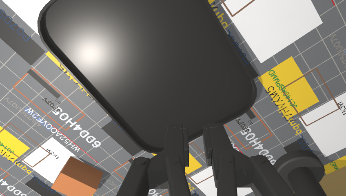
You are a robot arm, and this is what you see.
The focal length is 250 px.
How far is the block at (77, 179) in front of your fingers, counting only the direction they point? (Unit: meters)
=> It's 0.216 m.
